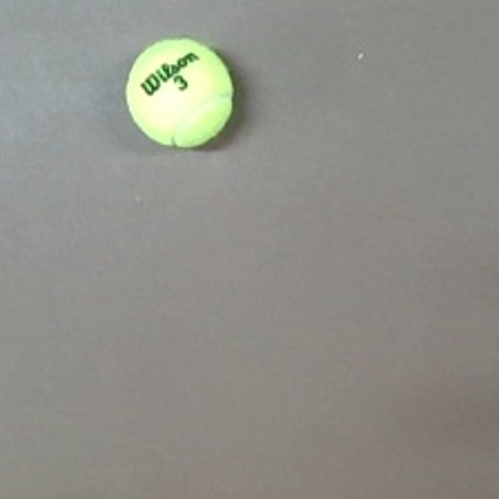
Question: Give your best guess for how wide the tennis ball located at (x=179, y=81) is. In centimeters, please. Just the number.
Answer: 6.6

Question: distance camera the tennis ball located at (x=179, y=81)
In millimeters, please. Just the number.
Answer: 542

